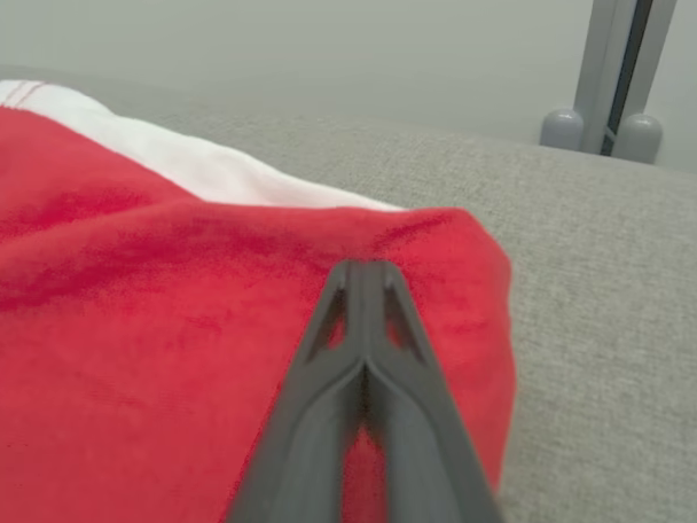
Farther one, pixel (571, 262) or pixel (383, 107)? Pixel (383, 107).
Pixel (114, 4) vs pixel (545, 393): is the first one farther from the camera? Yes.
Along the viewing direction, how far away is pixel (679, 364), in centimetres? Approximately 16.7 cm.
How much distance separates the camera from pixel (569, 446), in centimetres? Approximately 14.9 cm.
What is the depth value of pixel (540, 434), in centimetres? Approximately 15.3 cm.
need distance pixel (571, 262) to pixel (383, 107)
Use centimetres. Approximately 45.1 cm.
